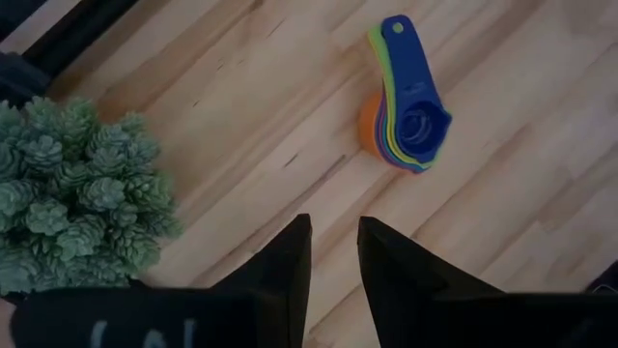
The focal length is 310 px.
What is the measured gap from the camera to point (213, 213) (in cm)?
33.4

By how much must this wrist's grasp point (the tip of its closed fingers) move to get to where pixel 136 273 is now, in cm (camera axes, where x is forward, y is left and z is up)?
(10.5, 13.1, -4.7)

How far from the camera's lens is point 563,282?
0.504m

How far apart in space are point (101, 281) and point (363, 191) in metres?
0.266

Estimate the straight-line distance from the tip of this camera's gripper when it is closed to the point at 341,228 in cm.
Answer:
27.2

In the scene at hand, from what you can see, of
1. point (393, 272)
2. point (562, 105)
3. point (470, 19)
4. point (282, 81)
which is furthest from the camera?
point (562, 105)

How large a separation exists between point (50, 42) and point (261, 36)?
17.3cm

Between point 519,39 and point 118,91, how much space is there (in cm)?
44.8

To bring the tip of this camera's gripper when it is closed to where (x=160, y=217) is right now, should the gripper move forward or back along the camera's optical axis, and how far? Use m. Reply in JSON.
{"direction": "forward", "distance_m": 0.130}

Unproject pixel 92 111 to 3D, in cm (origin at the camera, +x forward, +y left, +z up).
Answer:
(21.8, 15.4, 4.6)

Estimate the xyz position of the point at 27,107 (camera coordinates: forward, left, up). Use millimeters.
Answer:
(203, 187, 46)

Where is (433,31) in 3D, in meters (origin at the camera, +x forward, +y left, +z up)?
(0.347, -0.136, 0.163)

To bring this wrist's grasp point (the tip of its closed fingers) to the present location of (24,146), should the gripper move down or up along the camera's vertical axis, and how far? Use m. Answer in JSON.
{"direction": "up", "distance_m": 0.037}

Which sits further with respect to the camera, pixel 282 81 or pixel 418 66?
pixel 282 81

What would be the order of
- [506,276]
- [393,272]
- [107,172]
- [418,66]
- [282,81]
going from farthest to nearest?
[506,276], [282,81], [418,66], [107,172], [393,272]

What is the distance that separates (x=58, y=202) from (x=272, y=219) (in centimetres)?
20.2

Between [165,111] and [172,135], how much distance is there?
0.024 metres

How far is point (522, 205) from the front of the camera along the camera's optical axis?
0.442 metres

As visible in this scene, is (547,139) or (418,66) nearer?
(418,66)

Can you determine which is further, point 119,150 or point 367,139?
point 367,139

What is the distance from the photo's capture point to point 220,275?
0.352m

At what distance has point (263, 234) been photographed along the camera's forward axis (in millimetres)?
354

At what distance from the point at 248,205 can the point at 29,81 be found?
21.1 cm

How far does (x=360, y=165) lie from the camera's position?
0.363 meters

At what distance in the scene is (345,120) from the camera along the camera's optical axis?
1.135 feet

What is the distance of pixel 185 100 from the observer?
30.1 cm

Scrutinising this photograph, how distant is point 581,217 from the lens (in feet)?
1.566
